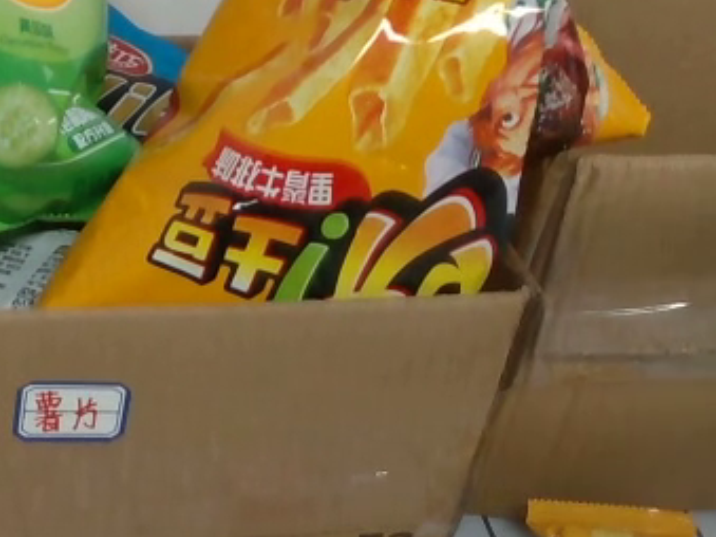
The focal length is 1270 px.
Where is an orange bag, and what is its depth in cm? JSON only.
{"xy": [381, 70], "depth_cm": 44.3}
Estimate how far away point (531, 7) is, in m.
0.446
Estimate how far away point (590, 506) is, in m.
0.592
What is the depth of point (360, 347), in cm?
48.1
